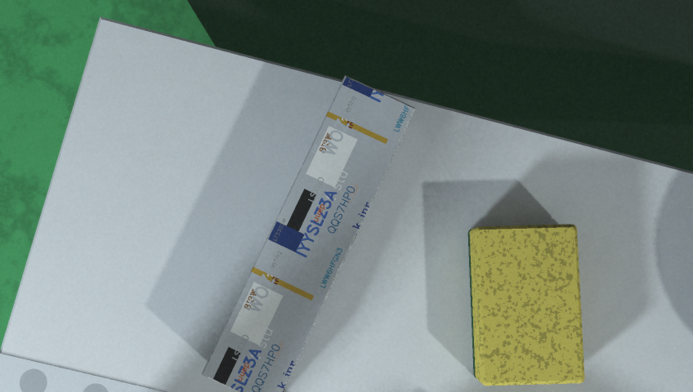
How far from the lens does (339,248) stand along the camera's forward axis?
463 millimetres

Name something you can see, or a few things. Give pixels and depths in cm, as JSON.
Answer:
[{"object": "sponge", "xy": [525, 305], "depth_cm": 46.8}]

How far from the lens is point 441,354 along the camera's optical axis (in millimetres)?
497

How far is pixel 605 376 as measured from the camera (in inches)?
19.51

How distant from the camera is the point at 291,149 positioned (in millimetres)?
508

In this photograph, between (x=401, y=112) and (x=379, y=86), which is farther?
(x=379, y=86)

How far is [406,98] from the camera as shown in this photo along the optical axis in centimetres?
51.1

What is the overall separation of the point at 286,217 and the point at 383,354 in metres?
0.109

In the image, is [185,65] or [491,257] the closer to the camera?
[491,257]

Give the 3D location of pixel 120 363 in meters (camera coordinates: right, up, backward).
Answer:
(-0.140, -0.104, -0.497)

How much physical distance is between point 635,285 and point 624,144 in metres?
0.377

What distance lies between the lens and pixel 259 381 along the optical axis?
0.457 metres

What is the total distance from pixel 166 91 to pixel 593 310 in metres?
0.303

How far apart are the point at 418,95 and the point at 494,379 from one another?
457mm

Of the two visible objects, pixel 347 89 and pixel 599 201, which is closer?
pixel 347 89

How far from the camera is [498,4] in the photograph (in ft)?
1.783

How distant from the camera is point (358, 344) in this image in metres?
0.498

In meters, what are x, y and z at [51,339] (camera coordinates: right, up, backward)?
(-0.183, -0.089, -0.499)
